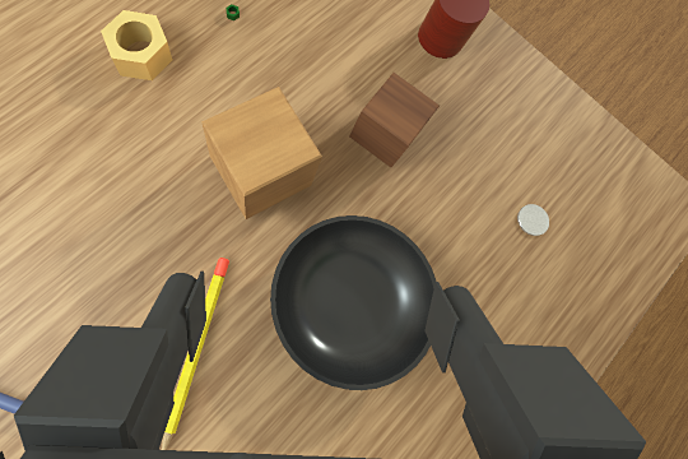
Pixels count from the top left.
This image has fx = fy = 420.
Question: depth from camera for the bowl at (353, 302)
A) 15.0 centimetres
B) 27.5 centimetres
C) 8.2 centimetres
Answer: B

Question: depth from camera for the cube at (393, 119)
A) 27.2 centimetres
B) 58.4 centimetres
C) 125.4 centimetres
Answer: A

Question: depth from camera for the cube at (261, 152)
A) 43.7 centimetres
B) 24.2 centimetres
Answer: B

Question: depth from camera for the pencil at (191, 367)
A) 40.3 centimetres
B) 25.2 centimetres
Answer: B

Question: depth from camera for the nut at (131, 33)
A) 30.0 centimetres
B) 91.2 centimetres
C) 52.3 centimetres
Answer: A

Question: depth from camera for the coin
A) 30.5 centimetres
B) 15.3 centimetres
Answer: A

